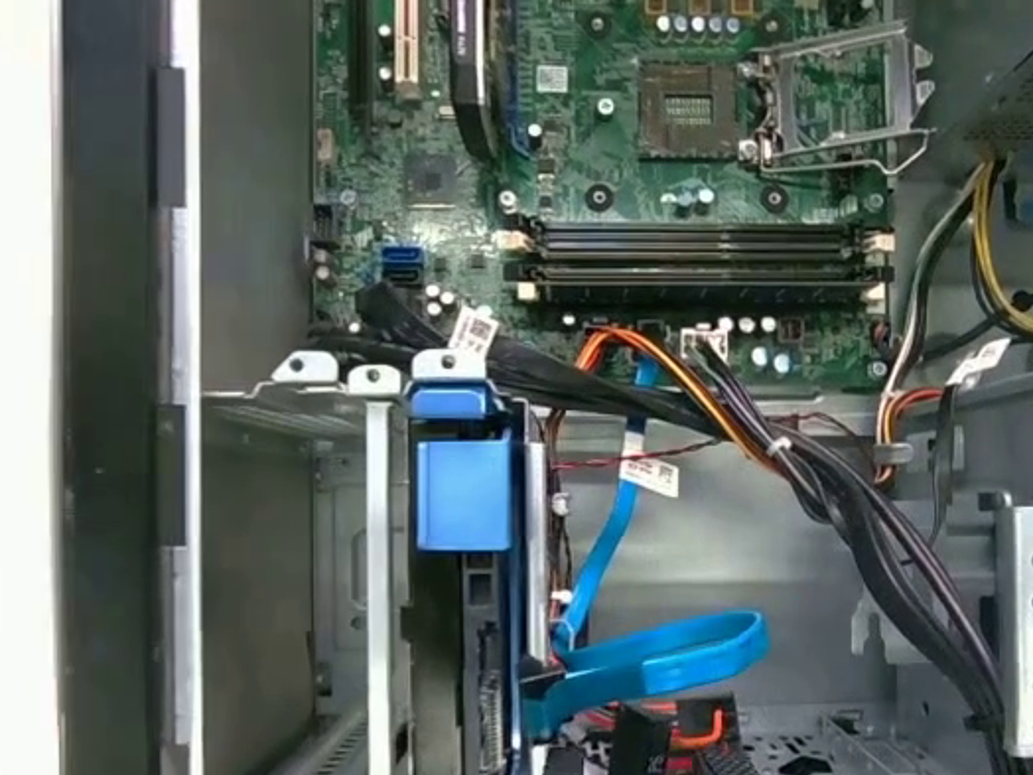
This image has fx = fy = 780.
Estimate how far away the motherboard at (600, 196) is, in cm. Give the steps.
Physical size ≈ 24.3 cm
Opposite edges: (316, 196), (890, 196)
Size in pixels = 890 − 316 = 574 px
Distance = focal length × physical size / size in pixels = 780 × 24.3 / 574 = 33.0 cm
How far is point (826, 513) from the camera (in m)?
0.273
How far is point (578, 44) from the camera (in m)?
0.331
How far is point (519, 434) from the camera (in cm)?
20.0
